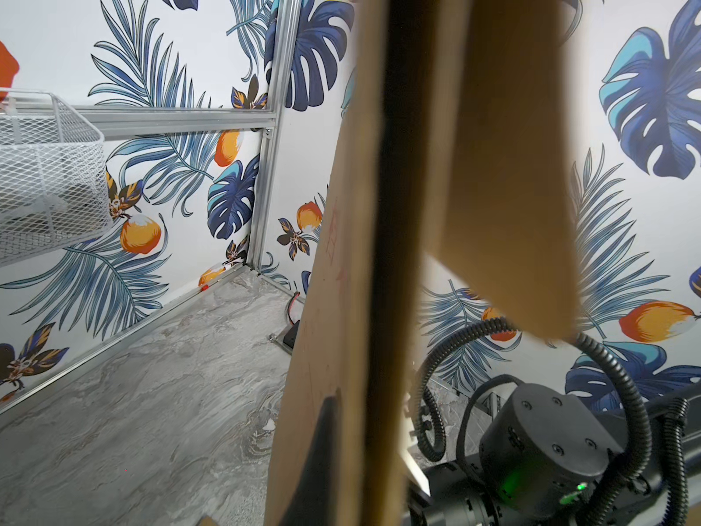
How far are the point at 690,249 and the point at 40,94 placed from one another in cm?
92.8

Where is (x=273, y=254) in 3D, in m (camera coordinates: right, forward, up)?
(-0.234, 0.886, 0.026)

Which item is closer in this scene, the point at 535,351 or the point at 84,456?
the point at 84,456

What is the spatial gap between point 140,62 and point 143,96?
0.043 metres

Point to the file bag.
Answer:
[341, 318]

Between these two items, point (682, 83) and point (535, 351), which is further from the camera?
point (535, 351)

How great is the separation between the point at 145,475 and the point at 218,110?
1.864 ft

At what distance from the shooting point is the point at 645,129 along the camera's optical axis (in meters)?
0.451

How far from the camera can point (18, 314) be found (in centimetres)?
41.9

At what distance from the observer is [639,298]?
539 millimetres

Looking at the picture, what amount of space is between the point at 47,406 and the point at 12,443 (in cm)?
5.1

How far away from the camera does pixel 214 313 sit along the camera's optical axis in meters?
0.684

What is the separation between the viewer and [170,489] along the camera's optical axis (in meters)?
0.419

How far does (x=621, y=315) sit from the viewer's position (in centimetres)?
56.1

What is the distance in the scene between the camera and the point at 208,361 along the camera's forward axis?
1.931ft

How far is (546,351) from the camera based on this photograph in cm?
65.0

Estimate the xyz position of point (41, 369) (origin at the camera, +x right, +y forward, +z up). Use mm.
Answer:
(-512, 485, -165)

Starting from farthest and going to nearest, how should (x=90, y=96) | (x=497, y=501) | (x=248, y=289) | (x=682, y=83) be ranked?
(x=248, y=289) → (x=682, y=83) → (x=90, y=96) → (x=497, y=501)
